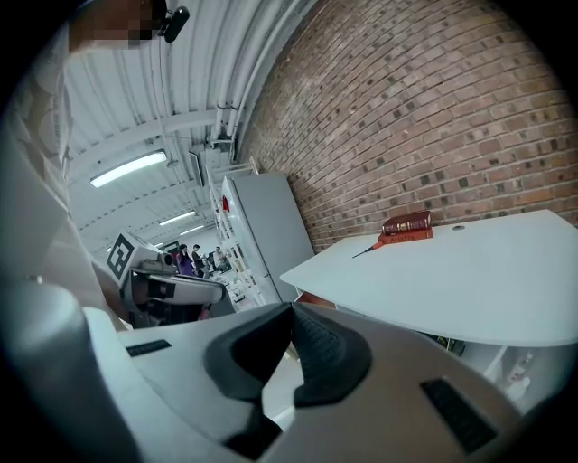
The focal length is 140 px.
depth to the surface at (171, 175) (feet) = 8
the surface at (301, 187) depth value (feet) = 4
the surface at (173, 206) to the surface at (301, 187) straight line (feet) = 14
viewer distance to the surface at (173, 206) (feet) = 11
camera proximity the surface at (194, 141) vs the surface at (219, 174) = surface at (219, 174)
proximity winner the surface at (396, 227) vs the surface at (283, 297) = surface at (396, 227)
